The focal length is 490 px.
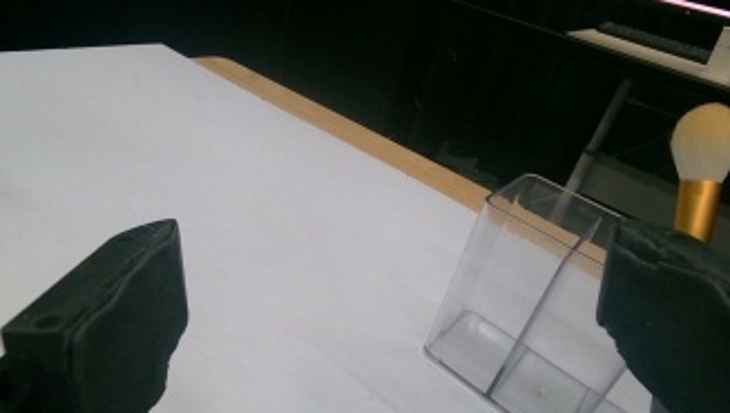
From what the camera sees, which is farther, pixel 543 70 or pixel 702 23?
pixel 543 70

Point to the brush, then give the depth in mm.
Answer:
(704, 181), 222 mm

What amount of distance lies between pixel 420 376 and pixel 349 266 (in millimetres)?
92

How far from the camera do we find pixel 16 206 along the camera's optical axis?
0.968ft

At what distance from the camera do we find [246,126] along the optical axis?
1.564 ft

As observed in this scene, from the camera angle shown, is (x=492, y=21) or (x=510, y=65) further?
(x=510, y=65)

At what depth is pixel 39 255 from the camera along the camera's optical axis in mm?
264

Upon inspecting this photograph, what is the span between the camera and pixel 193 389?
219mm

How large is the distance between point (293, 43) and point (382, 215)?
128.3cm

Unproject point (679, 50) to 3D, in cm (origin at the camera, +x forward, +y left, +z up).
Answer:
(126.2, -80.1, 39.8)

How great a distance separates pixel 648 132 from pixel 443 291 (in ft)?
5.413

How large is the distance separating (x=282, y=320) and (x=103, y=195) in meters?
0.162

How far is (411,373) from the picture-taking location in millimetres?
259

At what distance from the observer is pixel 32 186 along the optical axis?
0.314 meters

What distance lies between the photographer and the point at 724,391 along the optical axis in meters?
0.069

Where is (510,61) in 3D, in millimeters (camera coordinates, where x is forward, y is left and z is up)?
(1984, -585, 586)

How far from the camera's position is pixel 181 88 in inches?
20.39

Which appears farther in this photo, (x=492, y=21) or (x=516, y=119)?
(x=516, y=119)
